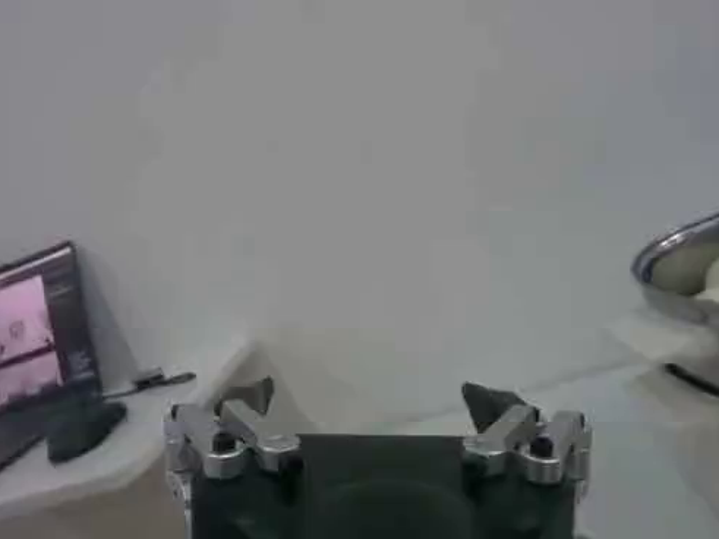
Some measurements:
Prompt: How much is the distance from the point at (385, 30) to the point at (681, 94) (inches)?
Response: It comes to 15.7 inches.

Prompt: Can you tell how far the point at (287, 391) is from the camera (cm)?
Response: Maybe 79.7 centimetres.

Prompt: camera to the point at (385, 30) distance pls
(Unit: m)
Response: Estimated at 0.676 metres.

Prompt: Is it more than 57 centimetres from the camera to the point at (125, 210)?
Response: yes

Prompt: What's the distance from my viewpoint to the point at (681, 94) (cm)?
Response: That's 63.3 centimetres.

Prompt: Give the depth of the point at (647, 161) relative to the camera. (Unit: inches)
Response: About 25.9 inches from the camera.

